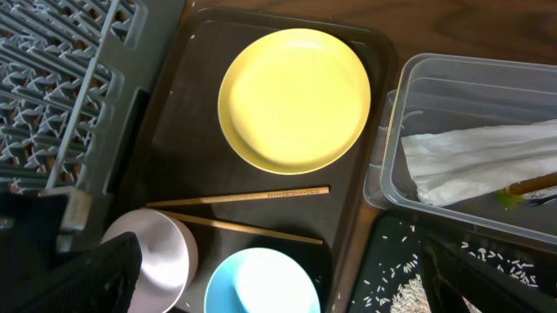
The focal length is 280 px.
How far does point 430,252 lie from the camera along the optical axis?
3.32 inches

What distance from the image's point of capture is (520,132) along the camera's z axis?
28.6 cm

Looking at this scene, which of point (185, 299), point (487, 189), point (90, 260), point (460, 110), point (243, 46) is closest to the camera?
point (90, 260)

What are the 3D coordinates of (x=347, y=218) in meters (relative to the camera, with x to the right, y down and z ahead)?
(0.082, 0.073, 0.323)

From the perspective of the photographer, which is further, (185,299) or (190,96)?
(190,96)

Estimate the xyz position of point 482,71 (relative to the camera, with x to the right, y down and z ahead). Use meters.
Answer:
(0.174, -0.071, 0.235)

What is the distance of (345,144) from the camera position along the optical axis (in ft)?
1.080

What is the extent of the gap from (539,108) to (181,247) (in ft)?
1.349

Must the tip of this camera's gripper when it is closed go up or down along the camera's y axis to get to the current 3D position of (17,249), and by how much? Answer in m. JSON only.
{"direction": "down", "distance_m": 0.026}

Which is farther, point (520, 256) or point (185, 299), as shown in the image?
point (185, 299)

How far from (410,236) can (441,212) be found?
0.334 feet

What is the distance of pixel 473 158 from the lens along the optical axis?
0.292 m

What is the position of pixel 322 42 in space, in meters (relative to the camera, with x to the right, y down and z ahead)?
(0.059, -0.144, 0.358)

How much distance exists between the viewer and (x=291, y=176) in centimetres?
34.5

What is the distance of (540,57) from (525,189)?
6.38 inches

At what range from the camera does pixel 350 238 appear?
0.319 m

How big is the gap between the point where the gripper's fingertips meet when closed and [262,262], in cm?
23.7

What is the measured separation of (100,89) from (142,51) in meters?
0.079

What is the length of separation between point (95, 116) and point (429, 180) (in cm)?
38.4

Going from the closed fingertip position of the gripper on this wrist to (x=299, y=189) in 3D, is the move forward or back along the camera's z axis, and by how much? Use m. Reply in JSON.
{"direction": "forward", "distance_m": 0.243}

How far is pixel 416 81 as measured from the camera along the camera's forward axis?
26.8 centimetres

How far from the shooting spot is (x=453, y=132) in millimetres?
307

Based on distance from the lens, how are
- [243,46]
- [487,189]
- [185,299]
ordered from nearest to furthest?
[487,189]
[185,299]
[243,46]

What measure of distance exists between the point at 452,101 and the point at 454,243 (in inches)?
6.03

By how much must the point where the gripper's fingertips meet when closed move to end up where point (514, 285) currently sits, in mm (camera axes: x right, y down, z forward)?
(49, -8, -37)

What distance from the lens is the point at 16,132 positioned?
42.6cm

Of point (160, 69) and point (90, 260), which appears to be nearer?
point (90, 260)
